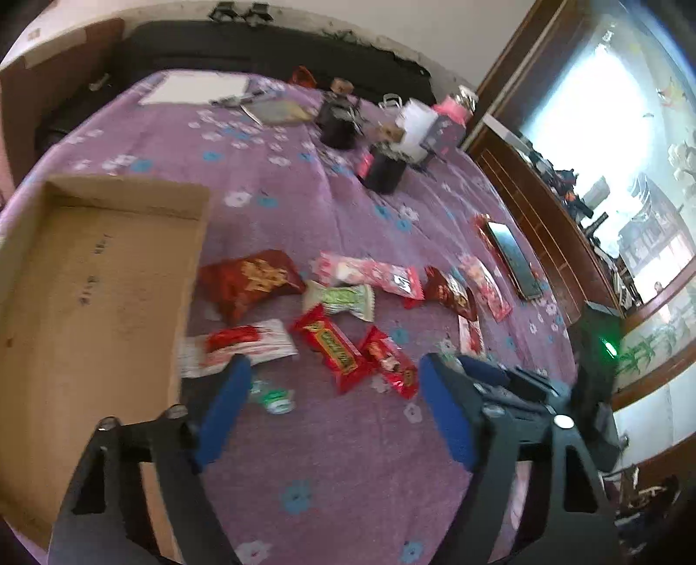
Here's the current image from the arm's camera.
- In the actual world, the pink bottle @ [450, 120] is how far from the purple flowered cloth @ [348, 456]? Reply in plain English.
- The distance is about 19.2 in.
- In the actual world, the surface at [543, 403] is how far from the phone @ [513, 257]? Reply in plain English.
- The distance is about 12.8 in.
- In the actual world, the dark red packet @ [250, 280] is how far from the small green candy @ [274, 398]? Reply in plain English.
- The distance is about 3.3 in.
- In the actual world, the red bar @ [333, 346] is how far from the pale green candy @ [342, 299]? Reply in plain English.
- The distance is about 1.7 in.
